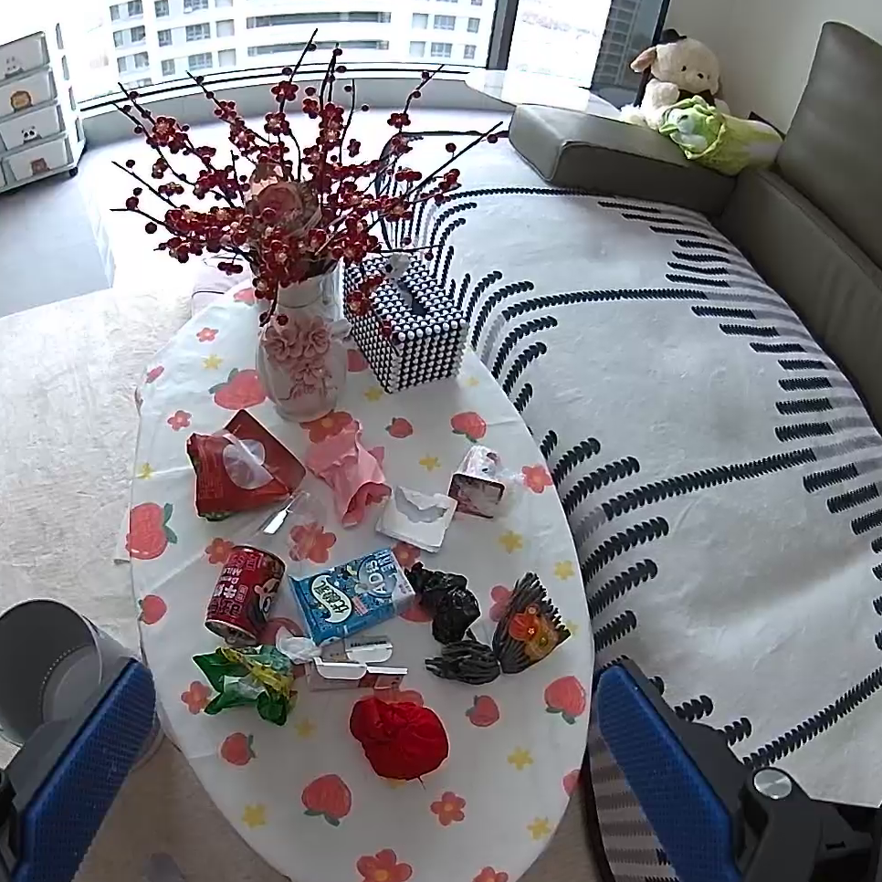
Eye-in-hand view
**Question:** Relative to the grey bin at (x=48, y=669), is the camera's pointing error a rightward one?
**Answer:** Yes

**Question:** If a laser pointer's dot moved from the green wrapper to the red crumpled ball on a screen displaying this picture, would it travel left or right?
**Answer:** Right

